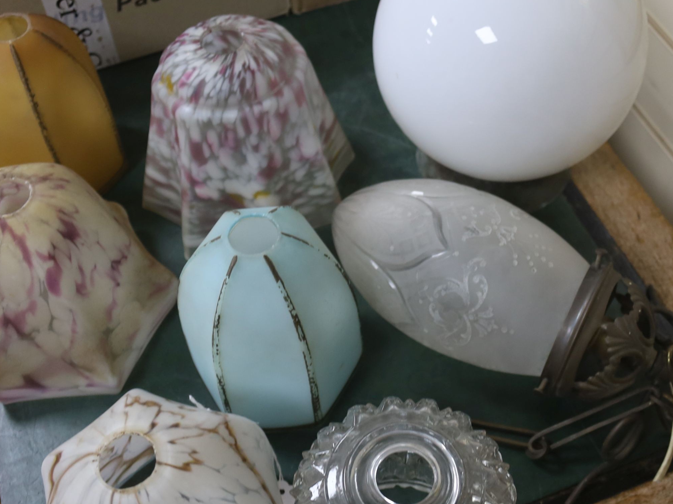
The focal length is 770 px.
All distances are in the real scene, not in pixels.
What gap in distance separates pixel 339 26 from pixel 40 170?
273 millimetres

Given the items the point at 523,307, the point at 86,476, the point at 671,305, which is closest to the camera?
the point at 86,476

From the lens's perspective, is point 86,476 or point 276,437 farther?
point 276,437

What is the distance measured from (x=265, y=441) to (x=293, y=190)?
0.15 metres

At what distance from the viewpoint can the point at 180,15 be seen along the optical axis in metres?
0.56

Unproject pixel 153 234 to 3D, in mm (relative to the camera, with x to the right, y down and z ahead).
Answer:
(-117, -11, 499)

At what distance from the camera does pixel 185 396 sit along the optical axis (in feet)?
1.44

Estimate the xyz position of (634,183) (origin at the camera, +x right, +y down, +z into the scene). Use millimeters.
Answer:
(202, -47, 512)

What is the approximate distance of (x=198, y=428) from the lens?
1.14ft

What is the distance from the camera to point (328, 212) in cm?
48

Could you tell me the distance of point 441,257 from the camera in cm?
39

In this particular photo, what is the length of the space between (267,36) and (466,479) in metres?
0.26

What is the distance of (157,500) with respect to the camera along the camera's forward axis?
32cm

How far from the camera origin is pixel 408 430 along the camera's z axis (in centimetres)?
34

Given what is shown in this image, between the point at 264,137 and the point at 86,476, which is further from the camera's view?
the point at 264,137

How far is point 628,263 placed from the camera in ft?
1.55

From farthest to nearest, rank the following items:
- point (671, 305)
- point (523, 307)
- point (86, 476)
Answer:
point (671, 305), point (523, 307), point (86, 476)

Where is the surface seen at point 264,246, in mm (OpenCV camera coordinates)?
(-34, -3, 365)

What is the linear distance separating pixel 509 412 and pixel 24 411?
0.90ft

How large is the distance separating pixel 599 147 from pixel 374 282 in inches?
6.9

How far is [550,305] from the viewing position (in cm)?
39

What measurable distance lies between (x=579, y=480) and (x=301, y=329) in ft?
0.58
